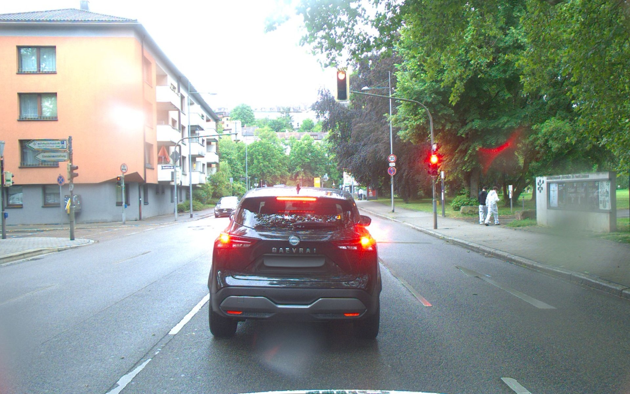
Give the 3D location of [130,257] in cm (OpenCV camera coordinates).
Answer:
(-508, 162, 1418)

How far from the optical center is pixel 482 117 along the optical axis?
109 feet

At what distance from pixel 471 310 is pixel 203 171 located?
56267mm

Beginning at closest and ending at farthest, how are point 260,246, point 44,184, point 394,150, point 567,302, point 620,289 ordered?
1. point 260,246
2. point 567,302
3. point 620,289
4. point 44,184
5. point 394,150

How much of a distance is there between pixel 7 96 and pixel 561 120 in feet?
107

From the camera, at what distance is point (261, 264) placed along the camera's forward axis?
5118mm

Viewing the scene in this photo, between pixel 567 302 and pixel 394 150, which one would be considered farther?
pixel 394 150

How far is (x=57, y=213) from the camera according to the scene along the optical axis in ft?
109

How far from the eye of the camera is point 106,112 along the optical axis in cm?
3323

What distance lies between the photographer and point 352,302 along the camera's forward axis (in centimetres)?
505

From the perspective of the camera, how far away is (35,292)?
358 inches

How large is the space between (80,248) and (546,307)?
15.2 meters

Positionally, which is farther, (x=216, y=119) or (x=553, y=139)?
(x=216, y=119)

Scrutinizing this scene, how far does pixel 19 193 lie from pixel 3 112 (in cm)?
485

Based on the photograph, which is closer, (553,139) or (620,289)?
(620,289)

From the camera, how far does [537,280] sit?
9862 millimetres

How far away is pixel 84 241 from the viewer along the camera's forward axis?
800 inches

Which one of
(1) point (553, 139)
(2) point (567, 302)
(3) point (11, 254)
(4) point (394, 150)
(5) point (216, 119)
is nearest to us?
(2) point (567, 302)

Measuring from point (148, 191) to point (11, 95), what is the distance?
10.1 metres

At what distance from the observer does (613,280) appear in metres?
9.06

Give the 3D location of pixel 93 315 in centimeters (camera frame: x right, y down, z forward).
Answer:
(-295, 150, 690)

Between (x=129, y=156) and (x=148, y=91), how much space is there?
554 cm

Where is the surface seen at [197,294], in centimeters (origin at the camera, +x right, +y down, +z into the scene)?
(-193, 149, 830)
